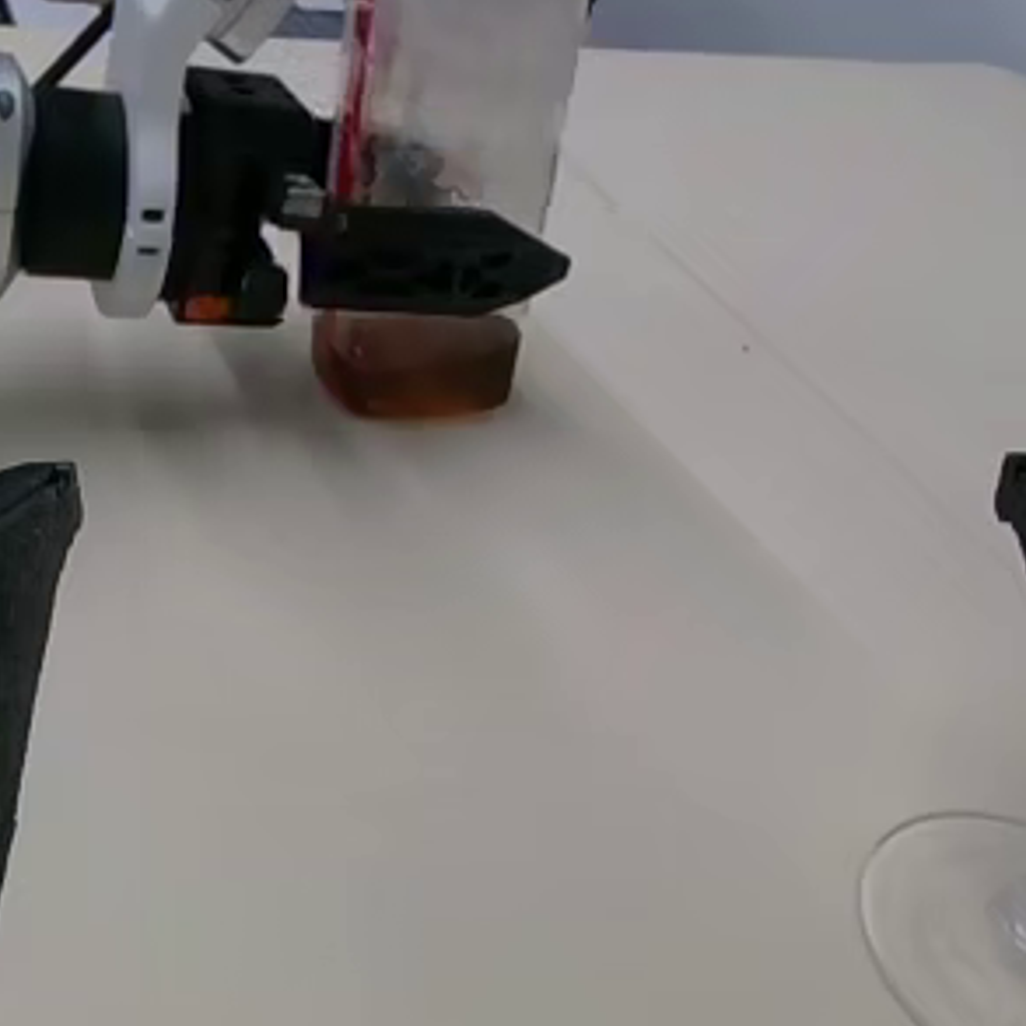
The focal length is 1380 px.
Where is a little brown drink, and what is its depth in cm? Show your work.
Location: (414, 358)
Endpoints: (312, 365), (511, 369)
Apparent size = sqrt((511 - 312)**2 + (369 - 365)**2) = 199 px
True size ~ 6.1 cm
Depth = focal length * true size / apparent size = 1380 * 6.1 / 199 = 42.3 cm
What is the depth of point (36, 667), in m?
0.096
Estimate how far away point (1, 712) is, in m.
0.086
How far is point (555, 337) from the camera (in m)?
0.486
